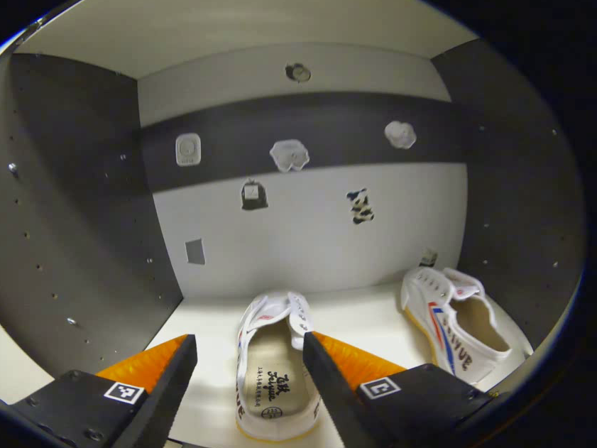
Could you work out the distance between pixel x=222, y=120 and pixel x=370, y=243? (Unit: mm) Tell me briefly.
=> I'd say 269 millimetres.
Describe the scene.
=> A pair of white shoes sits on a pale surface inside a box-like space with dark side walls. The back wall has a dark horizontal band and several small stickers on it. Two black and orange gripper fingers reach in from the bottom of the view.
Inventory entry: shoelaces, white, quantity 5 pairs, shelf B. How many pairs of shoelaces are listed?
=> The entry lists 5 pairs of shoelaces.
Has pixel x=222, y=120 got more than 100 millimetres of space between it and the camera? Return a boolean.
=> True
Now find how far pixel x=89, y=97 is from the white sneaker located at x=273, y=368. (Unit: mm) Tell me briefly.
=> Just about 388 millimetres.
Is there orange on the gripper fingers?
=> Yes, the gripper fingers have orange parts.
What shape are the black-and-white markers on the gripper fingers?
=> Square.
